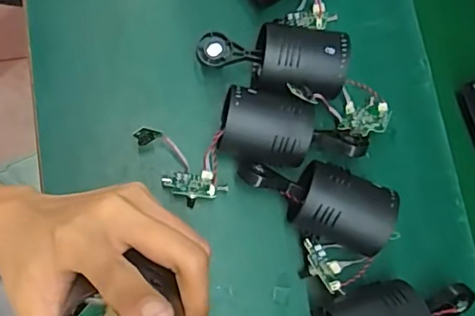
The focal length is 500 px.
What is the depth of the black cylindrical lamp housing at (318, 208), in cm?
38.5
